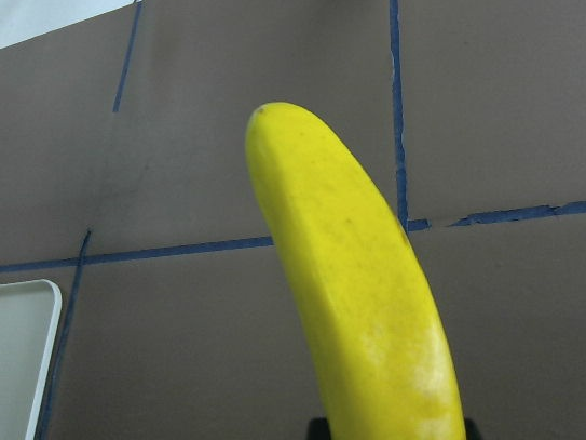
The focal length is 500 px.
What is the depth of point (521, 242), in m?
0.410
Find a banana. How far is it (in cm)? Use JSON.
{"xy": [358, 283], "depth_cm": 13.2}
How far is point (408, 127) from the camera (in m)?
0.493
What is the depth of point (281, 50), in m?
0.601
